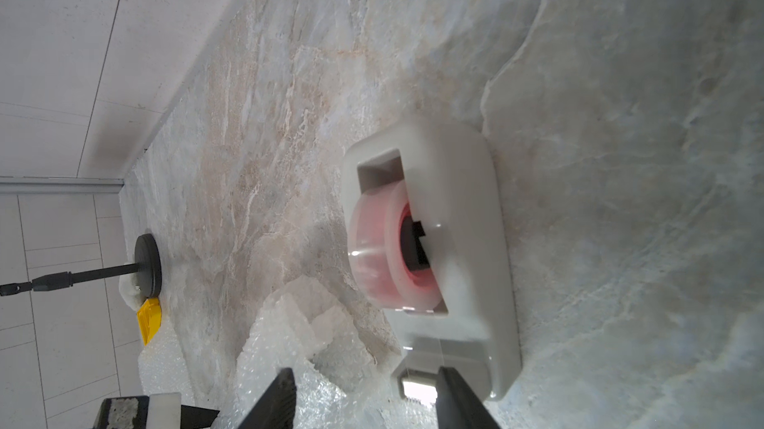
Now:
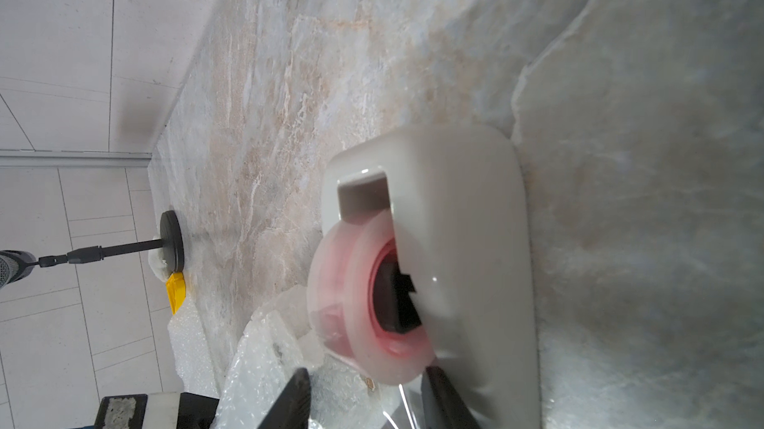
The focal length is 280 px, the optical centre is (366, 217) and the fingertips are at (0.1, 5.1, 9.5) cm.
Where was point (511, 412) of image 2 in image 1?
[500, 340]
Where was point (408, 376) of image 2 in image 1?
[432, 302]
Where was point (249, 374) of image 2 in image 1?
[267, 349]
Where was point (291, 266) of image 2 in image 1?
[290, 266]
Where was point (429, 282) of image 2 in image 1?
[438, 227]
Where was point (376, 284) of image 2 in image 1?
[399, 233]
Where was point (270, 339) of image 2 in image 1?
[285, 317]
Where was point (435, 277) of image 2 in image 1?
[442, 223]
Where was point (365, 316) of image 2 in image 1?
[399, 261]
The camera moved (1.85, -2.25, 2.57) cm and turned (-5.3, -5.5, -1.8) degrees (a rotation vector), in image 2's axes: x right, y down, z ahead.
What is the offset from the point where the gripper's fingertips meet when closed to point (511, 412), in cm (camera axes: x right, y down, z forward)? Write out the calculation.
Match in image 1: (500, 340)
Lens distortion: small
With the camera's turn undone = (500, 340) rotated by (5.3, 5.5, 1.8) degrees = (525, 320)
Disparity in y = 320 - 412 = -92 px
Pixels from centre = 320 - 217 = 103 px
Depth = (focal length · move down - pixels from centre · move ahead) / disparity = (280 · (-2.25) - 103 · 2.57) / (-92) = (-630 - 264.71) / (-92) = -894.71 / (-92) = 9.7 cm
Right of the camera ≈ 5.1 cm
Down from the camera ≈ 6.3 cm
From the fingertips = (right, down, depth) - fingertips = (5.1, 6.3, 9.7) - (0.1, 5.1, 9.5) = (5.0, 1.2, 0.2) cm
Would the fingertips close on that exact spot? no
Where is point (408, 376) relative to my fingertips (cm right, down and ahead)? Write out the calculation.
Match in image 1: (432, 302)
Lens distortion: small
With the camera's turn undone = (432, 302) rotated by (5.3, 5.5, 1.8) degrees = (457, 279)
Disparity in y = 279 - 376 = -97 px
Pixels from centre = 279 - 217 = 62 px
Depth = (focal length · move down - pixels from centre · move ahead) / disparity = (280 · (-2.25) - 62 · 2.57) / (-97) = (-630 - 159.34) / (-97) = -789.34 / (-97) = 8.1 cm
Right of the camera ≈ 1.2 cm
Down from the camera ≈ 4.3 cm
From the fingertips = (right, down, depth) - fingertips = (1.2, 4.3, 8.1) - (0.1, 5.1, 9.5) = (1.1, -0.8, -1.4) cm
Would the fingertips close on that exact spot? maybe
